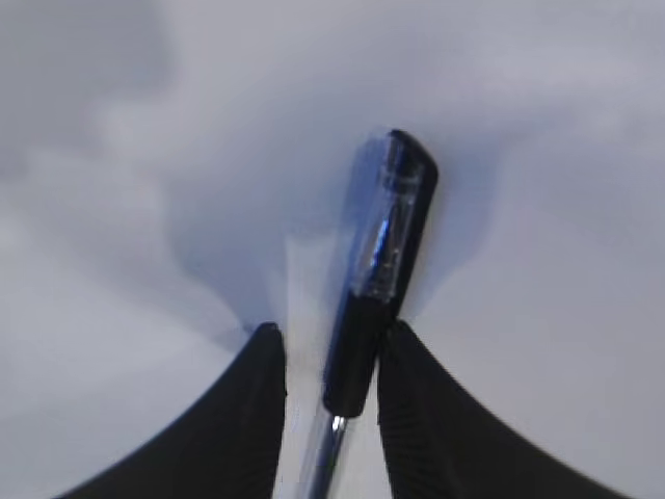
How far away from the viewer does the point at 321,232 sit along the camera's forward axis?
0.384 feet

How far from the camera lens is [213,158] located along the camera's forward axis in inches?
4.36

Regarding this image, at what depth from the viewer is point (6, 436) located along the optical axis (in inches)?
5.04

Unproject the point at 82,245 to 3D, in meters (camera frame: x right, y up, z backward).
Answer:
(-0.056, -0.004, -0.115)

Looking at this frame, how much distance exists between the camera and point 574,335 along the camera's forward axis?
130mm

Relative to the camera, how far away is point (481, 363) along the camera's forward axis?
0.13m

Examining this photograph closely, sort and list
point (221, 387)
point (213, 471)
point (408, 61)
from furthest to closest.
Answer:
point (408, 61)
point (221, 387)
point (213, 471)

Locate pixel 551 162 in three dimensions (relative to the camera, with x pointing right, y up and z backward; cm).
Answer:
(4.9, 1.5, -11.6)

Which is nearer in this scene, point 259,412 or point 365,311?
point 259,412

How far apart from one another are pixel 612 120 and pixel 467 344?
0.06m

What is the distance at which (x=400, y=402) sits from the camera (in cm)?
9.2

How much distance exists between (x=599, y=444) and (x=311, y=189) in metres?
0.11

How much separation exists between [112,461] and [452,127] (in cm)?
11.8

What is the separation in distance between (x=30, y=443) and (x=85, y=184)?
2.75 inches

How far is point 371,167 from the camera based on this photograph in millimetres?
113

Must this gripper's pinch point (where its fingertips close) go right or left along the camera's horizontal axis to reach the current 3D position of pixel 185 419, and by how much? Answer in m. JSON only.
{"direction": "left", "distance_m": 0.022}

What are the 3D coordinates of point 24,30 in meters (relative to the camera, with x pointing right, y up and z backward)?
(-0.061, 0.039, -0.102)

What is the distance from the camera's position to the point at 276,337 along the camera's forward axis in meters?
0.11

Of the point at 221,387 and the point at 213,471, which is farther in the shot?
the point at 221,387

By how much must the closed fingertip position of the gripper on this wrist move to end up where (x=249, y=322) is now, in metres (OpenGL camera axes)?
(-0.019, 0.003, -0.002)

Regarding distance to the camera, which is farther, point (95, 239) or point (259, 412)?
point (95, 239)

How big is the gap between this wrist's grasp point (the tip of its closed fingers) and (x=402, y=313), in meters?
0.02

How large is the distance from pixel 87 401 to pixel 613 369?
0.13 metres

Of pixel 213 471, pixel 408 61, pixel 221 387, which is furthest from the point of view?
pixel 408 61

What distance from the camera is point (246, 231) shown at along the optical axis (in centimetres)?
11.6

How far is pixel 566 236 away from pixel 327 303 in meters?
0.06

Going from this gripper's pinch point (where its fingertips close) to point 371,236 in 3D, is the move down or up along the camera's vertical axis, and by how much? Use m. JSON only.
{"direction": "up", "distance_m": 0.024}
